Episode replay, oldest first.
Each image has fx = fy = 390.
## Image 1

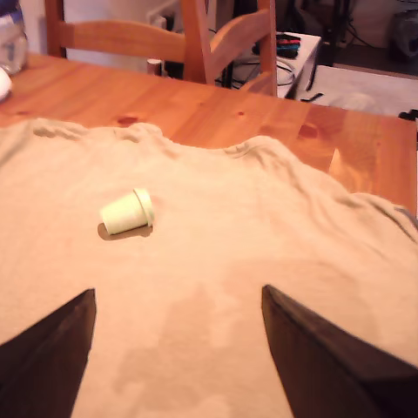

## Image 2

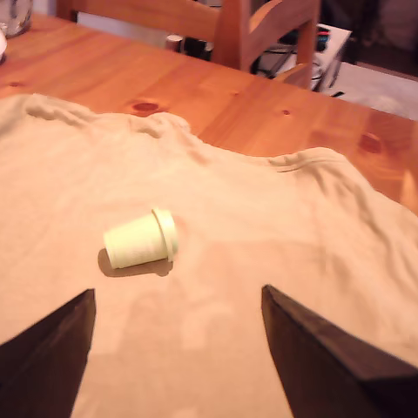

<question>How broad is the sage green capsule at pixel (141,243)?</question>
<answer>My estimate is 2.8 centimeters.</answer>
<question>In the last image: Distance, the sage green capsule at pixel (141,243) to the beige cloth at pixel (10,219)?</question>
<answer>Around 9.9 centimeters.</answer>
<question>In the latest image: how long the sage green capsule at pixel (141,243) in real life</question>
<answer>Around 4.5 centimeters long.</answer>
